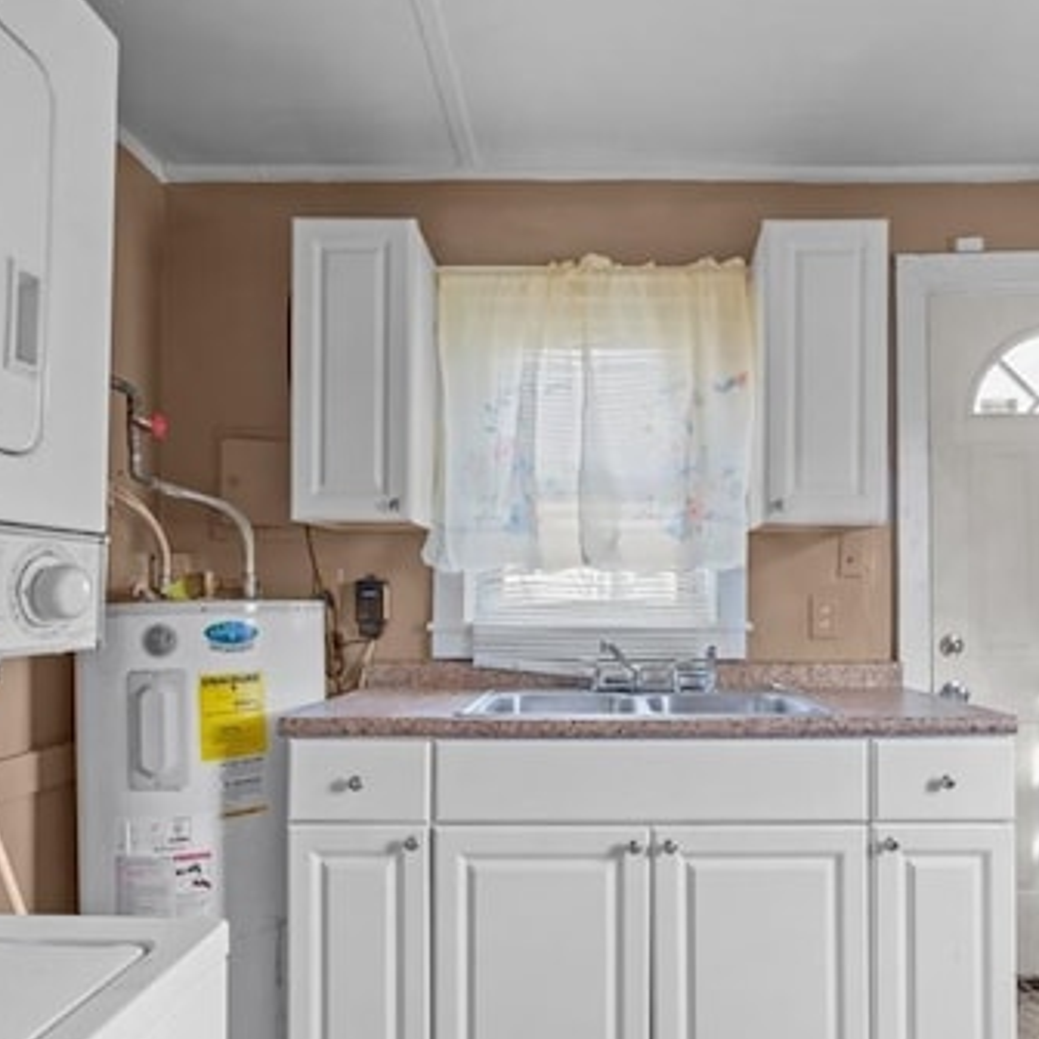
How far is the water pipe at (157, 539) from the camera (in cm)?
220.2
